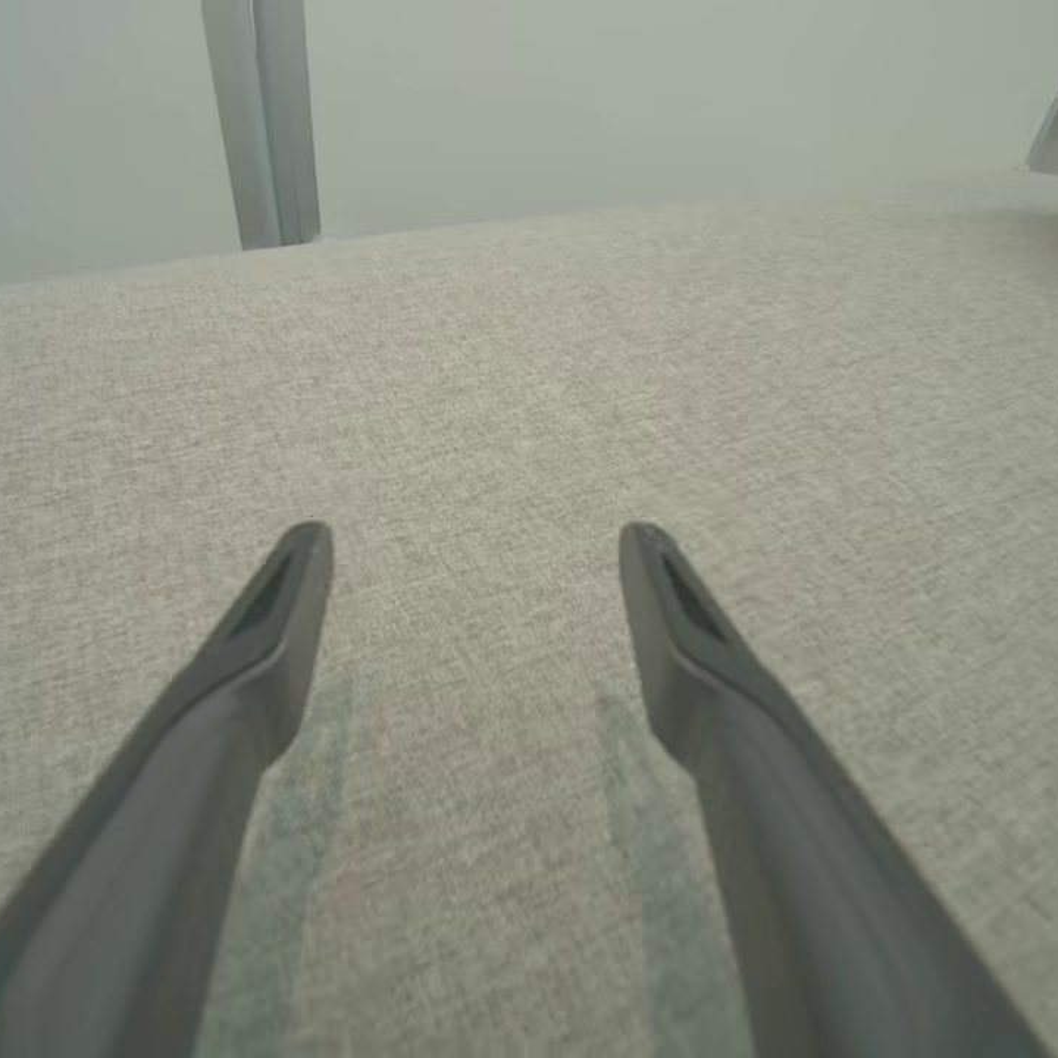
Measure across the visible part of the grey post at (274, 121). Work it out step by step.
Real size ≈ 6.8 cm
Edge pixels: (222, 125), (310, 119)
Size in pixels = √((310 - 222)² + (125 - 119)²) = 88 px
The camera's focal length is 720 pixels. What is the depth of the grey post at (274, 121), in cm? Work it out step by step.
Distance from the camera = focal length × real size / size in pixels = 720 × 6.8 / 88 = 55.6 cm
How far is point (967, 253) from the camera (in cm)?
30.5
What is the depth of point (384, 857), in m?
0.103
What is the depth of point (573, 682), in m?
0.126
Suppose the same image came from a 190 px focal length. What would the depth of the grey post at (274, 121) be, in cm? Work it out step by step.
Distance from the camera = focal length × real size / size in pixels = 190 × 6.8 / 88 = 14.7 cm
